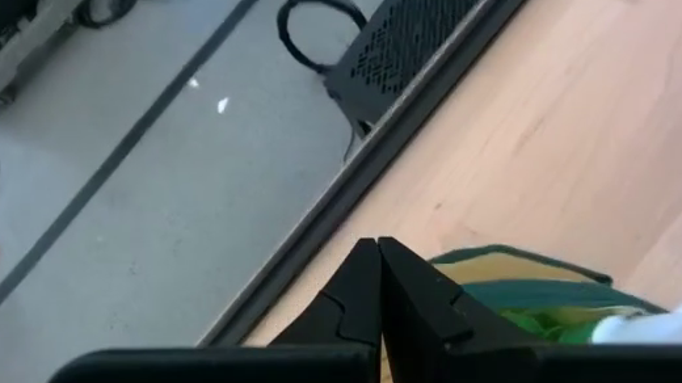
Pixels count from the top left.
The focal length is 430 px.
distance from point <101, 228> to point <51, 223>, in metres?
0.25 m.
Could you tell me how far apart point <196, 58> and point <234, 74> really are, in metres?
0.20 m.
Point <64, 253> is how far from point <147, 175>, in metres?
0.42 m.
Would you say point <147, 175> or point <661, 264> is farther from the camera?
Point <147, 175>.
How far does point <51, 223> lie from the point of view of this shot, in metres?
1.55 m.
